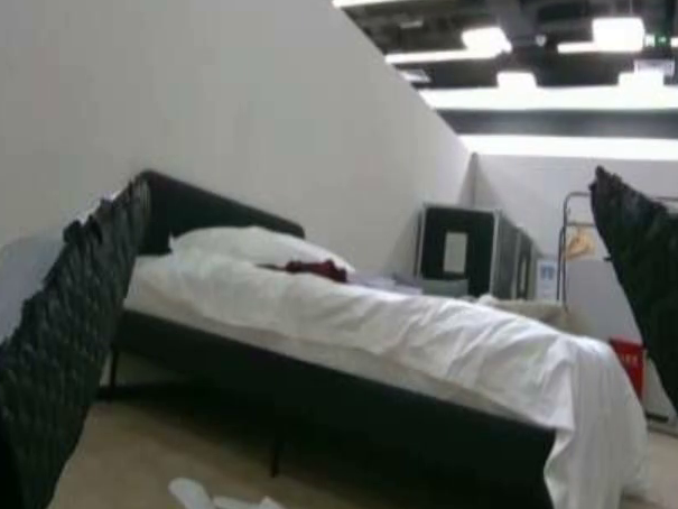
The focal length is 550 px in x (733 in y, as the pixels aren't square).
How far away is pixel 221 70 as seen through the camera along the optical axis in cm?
283.6

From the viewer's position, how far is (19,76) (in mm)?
1982

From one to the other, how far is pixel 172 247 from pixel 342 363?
111.4 centimetres

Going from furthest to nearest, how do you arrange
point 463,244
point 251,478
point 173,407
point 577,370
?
point 463,244 > point 173,407 > point 251,478 > point 577,370

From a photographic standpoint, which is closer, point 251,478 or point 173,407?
point 251,478

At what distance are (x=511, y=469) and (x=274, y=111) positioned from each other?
2186mm

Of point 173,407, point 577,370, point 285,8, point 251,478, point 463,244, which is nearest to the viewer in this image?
point 577,370

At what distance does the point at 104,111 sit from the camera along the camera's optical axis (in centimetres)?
229.4

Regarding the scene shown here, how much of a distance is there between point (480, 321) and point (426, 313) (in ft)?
0.547

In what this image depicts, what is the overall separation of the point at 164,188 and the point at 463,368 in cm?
156.9

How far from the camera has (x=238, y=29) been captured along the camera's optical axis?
2.920 meters

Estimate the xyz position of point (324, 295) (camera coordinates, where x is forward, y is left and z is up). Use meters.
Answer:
(1.907, 0.051, -0.103)

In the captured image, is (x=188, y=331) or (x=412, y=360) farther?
(x=188, y=331)

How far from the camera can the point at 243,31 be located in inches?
116.53

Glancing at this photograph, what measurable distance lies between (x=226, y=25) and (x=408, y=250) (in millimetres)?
2609

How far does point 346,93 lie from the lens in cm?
390.0

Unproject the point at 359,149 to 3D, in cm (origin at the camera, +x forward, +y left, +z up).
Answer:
(410.5, -15.1, 59.6)

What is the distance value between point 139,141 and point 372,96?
2.201 meters

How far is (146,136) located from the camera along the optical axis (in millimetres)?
2487

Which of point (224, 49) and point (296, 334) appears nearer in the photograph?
point (296, 334)

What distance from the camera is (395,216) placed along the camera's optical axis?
468.7 cm

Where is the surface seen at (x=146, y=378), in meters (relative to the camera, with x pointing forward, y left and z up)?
(2.604, 0.909, -0.435)

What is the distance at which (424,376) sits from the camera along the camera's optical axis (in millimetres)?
1674
